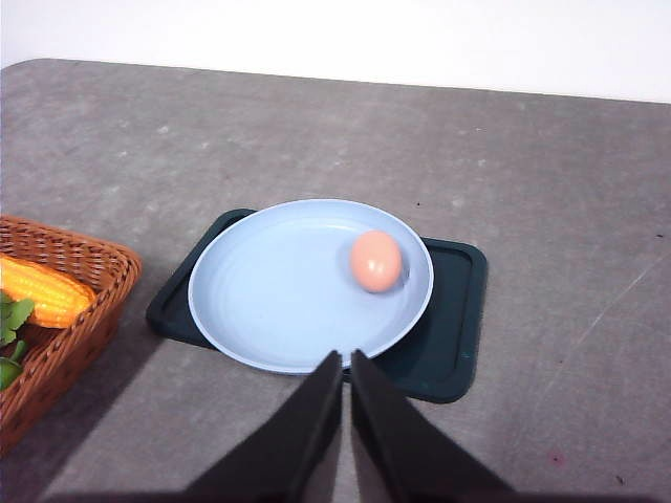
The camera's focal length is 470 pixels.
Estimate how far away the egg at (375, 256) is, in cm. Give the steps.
True size ≈ 5.1 cm
Edge pixels: (375, 231), (375, 291)
Size in pixels = 291 - 231 = 60 px
Depth = focal length × true size / size in pixels = 470 × 5.1 / 60 = 40.0 cm
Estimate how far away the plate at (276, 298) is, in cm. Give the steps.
True size ≈ 19.4 cm
Edge pixels: (188, 305), (430, 265)
Size in pixels = √((430 - 188)² + (305 - 265)²) = 245 px
Depth = focal length × true size / size in pixels = 470 × 19.4 / 245 = 37.2 cm
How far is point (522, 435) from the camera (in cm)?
31.4
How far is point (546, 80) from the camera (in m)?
0.660
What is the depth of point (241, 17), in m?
0.718
